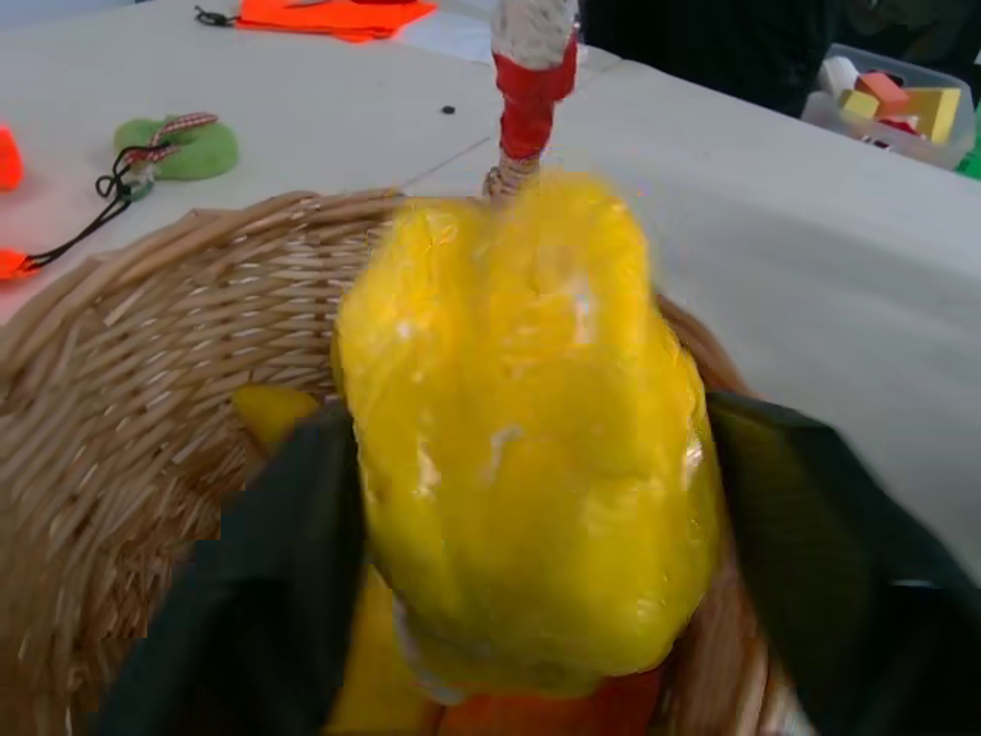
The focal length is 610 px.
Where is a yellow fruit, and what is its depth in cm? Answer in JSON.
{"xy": [523, 445], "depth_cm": 7.1}
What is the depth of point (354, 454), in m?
0.078
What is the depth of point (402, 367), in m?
0.077
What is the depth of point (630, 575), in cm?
7.0
